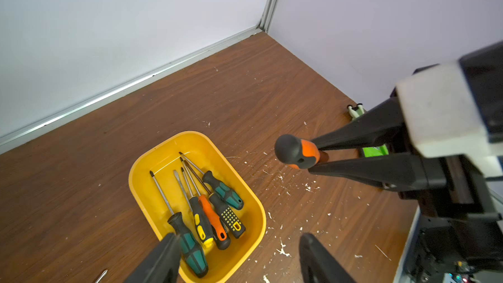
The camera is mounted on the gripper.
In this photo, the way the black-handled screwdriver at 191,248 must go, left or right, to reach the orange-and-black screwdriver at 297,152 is right.
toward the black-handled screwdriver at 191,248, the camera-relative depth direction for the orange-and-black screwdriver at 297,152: farther
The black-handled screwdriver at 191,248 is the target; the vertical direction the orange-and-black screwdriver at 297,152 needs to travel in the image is down.
